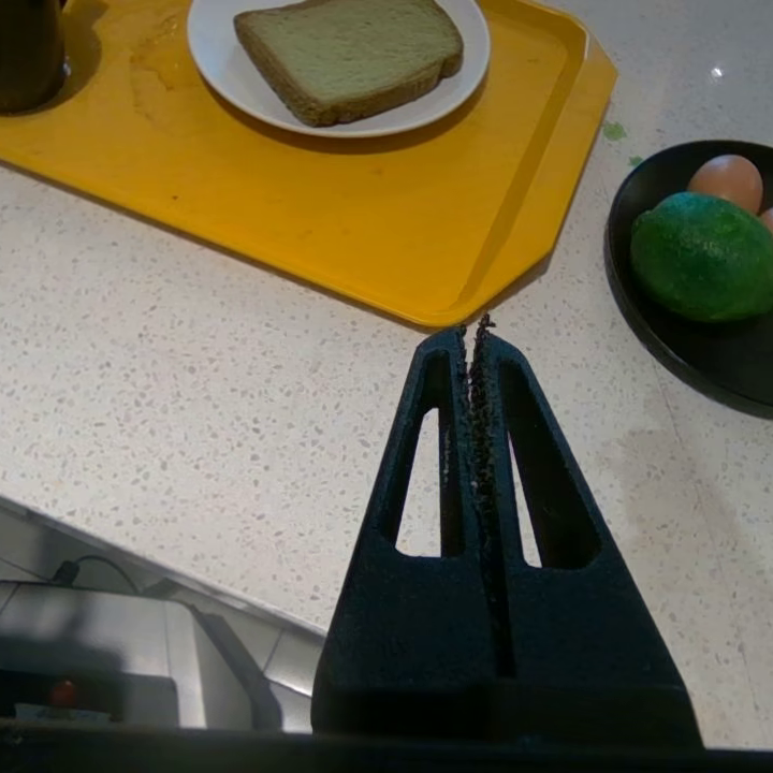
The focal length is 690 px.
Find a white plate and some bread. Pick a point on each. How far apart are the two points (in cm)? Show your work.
White plate: at (228, 68), depth ≈ 44.3 cm
Bread: at (351, 57), depth ≈ 44.5 cm
Gap across the image ≈ 8.0 cm
Depth gap = 44.5 - 44.3 = 0.2 cm
Total distance = sqrt(gap across the image^2 + depth gap^2) = sqrt(8.0^2 + 0.2^2) = 8.0 cm
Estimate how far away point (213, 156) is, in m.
0.42
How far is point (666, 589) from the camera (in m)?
0.33
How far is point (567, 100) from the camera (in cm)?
43.9
